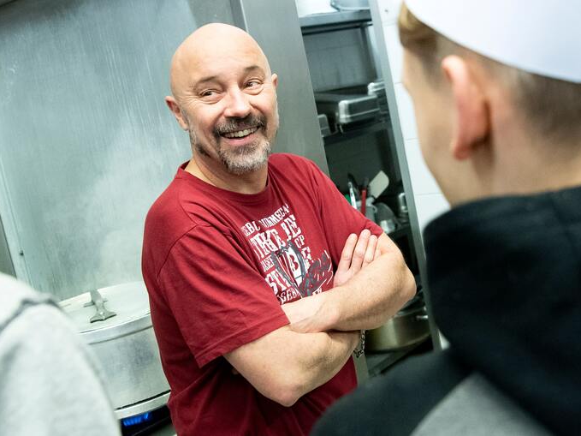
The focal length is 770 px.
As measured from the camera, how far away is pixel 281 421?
5.25 ft

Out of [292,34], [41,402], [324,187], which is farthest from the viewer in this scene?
[292,34]

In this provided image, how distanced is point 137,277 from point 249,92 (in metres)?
0.86

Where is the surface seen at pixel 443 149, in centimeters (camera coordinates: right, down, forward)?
(13, -6, 65)

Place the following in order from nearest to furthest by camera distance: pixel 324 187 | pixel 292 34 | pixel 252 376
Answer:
pixel 252 376 < pixel 324 187 < pixel 292 34

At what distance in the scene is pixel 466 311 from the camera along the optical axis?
558 millimetres

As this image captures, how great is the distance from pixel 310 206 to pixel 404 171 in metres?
0.93

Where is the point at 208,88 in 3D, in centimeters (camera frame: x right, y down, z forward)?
(-19, -30, 181)

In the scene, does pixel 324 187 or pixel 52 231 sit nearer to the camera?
pixel 324 187

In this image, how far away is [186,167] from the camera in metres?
1.82

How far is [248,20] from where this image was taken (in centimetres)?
211

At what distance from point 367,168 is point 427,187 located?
0.54 m

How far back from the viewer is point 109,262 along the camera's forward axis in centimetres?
247

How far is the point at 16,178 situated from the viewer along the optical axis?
2586 millimetres

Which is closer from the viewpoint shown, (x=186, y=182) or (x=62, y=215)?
(x=186, y=182)

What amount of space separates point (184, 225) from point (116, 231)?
91 cm

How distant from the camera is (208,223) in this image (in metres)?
1.59

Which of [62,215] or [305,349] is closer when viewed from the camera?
[305,349]

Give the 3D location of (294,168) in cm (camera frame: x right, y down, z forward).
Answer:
(1, -12, 192)

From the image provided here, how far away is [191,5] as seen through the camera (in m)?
2.14

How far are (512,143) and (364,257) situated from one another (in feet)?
4.02

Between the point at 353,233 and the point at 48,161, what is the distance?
113 centimetres

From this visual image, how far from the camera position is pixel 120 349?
6.63ft
